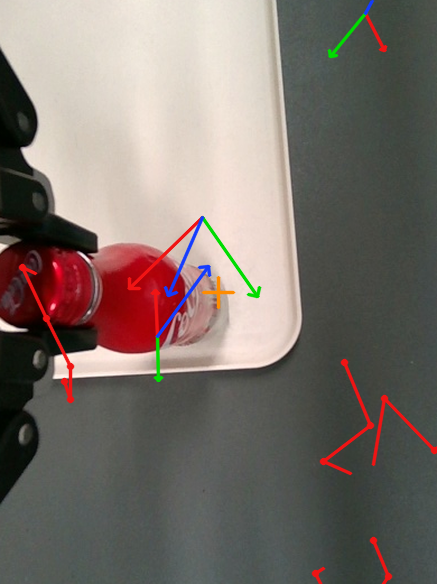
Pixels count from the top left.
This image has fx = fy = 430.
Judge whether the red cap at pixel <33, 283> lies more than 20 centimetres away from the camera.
No.
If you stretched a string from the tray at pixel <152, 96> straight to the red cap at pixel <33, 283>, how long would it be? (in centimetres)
25.5 centimetres.
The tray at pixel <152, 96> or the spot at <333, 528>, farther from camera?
The tray at pixel <152, 96>.
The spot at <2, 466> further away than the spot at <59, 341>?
No.
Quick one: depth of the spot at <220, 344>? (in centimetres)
30.1 centimetres.
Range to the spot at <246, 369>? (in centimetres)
29.9 centimetres.
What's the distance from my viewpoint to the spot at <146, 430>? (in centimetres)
30.5 centimetres.
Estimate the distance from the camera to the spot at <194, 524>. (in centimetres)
29.3 centimetres.
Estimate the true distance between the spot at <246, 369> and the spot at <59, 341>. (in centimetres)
19.2 centimetres.
